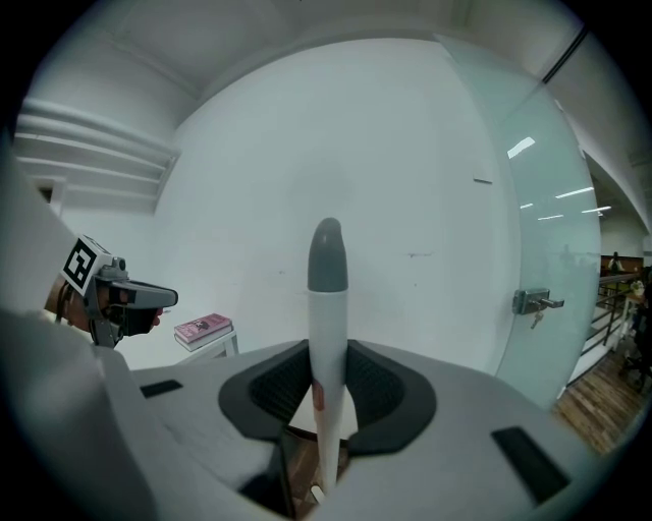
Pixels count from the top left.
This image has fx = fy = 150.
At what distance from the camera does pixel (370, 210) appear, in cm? 50 cm
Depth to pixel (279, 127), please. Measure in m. 0.57 m
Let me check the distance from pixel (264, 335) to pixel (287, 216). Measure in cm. 55 cm
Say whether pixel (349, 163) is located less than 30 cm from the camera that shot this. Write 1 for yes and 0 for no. 0
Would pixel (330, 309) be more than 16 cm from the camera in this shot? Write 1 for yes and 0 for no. 0
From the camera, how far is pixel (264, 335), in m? 0.65 m
